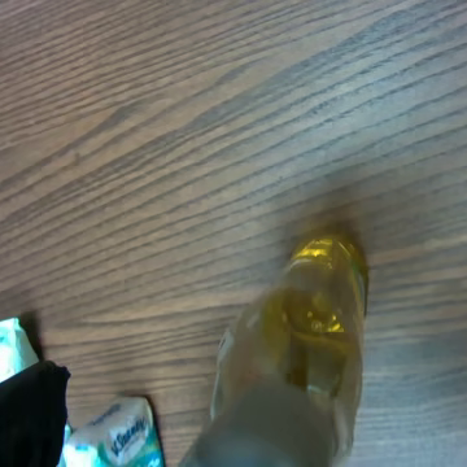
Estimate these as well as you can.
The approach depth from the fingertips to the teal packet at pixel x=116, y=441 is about 3.6 inches.
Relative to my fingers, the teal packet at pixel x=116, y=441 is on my left.
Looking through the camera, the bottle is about 3.8 inches away.
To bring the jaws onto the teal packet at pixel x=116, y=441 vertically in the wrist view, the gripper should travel 5.3 inches down.
